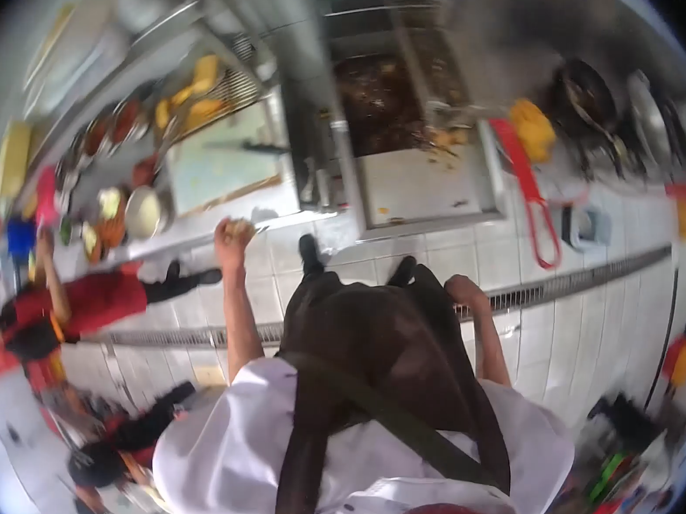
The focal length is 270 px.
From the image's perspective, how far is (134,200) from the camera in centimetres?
68.9

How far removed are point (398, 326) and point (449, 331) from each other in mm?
94

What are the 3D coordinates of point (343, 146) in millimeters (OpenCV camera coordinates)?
(1, -274, 626)

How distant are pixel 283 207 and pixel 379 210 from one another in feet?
0.827

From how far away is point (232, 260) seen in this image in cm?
51.0

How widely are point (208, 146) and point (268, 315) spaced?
1.195 m

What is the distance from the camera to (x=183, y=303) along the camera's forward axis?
5.431ft

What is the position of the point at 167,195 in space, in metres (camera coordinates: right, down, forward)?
(-0.546, -0.200, 0.699)

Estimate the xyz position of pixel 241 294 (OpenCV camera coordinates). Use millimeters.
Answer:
(-197, 72, 496)

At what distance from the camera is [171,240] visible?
0.752m

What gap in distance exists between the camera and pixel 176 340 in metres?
1.834

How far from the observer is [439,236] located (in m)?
1.447

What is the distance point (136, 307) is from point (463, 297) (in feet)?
5.147

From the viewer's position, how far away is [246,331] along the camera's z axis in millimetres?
468

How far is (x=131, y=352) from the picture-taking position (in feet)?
6.211

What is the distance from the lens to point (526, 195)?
29.6 centimetres
